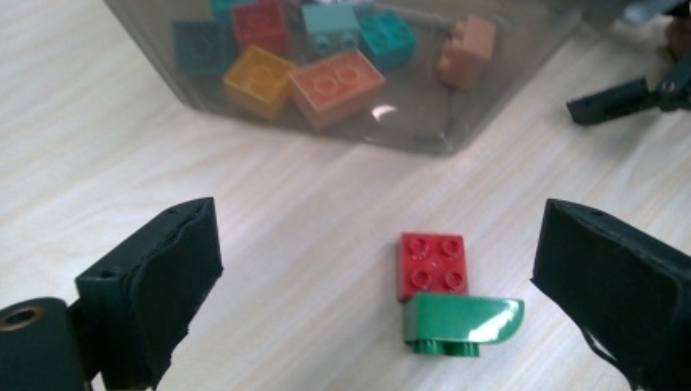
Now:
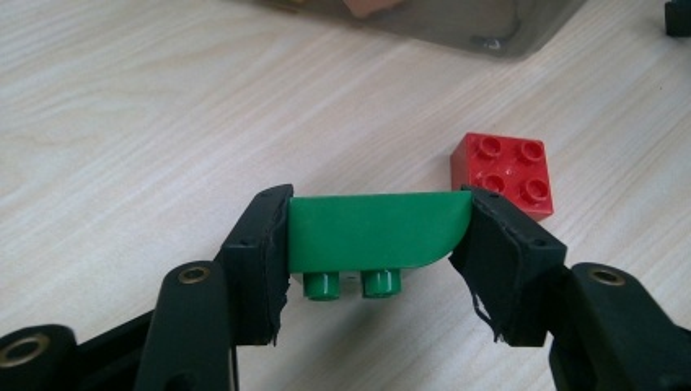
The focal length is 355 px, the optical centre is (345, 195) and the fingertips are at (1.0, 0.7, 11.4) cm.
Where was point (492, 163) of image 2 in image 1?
[420, 260]
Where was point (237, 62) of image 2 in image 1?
[223, 172]
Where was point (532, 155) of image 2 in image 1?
[451, 250]
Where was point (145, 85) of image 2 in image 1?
[150, 197]
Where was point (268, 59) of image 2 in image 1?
[248, 167]
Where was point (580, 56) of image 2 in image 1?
[504, 147]
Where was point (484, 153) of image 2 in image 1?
[414, 252]
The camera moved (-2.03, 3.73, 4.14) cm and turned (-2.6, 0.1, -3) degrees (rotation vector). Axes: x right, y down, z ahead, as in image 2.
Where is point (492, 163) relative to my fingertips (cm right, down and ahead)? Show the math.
Match in image 1: (420, 260)
Lens distortion: small
Without the rotation = (420, 260) rotated by (2.6, -0.1, 3) degrees = (416, 247)
Parallax in y = 247 - 163 = 84 px
Pixels from centre = 247 - 195 = 52 px
Depth = (focal length × move down - pixels from centre × move ahead) / parallax = (355 × 3.73 - 52 × 4.14) / 84 = (1324.15 - 215.28) / 84 = 1108.87 / 84 = 13.2 cm
Right of the camera = (x - centre x) × depth / focal length = (492 - 345) × 13.2 / 355 = 5.5 cm
Down from the camera = (y - centre y) × depth / focal length = (163 - 195) × 13.2 / 355 = -1.2 cm
Offset = (right, down, depth) - fingertips = (5.5, -1.2, 13.2) - (1.0, 0.7, 11.4) = (4.5, -1.9, 1.8) cm
If I closed now, would that point be between the fingertips? no
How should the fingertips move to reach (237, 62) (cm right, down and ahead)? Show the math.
Match in image 1: (223, 172)
Lens distortion: small
Without the rotation = (223, 172) rotated by (2.6, -0.1, 3) degrees = (224, 149)
Parallax in y = 149 - 62 = 87 px
Pixels from centre = 149 - 195 = -46 px
Depth = (focal length × move down - pixels from centre × move ahead) / parallax = (355 × 3.73 - (-46) × 4.14) / 87 = (1324.15 - (-190.44)) / 87 = 1514.59 / 87 = 17.4 cm
Right of the camera = (x - centre x) × depth / focal length = (237 - 345) × 17.4 / 355 = -5.3 cm
Down from the camera = (y - centre y) × depth / focal length = (62 - 195) × 17.4 / 355 = -6.5 cm
Offset = (right, down, depth) - fingertips = (-5.3, -6.5, 17.4) - (1.0, 0.7, 11.4) = (-6.3, -7.2, 6.0) cm
If I closed now, would that point be between the fingertips? no
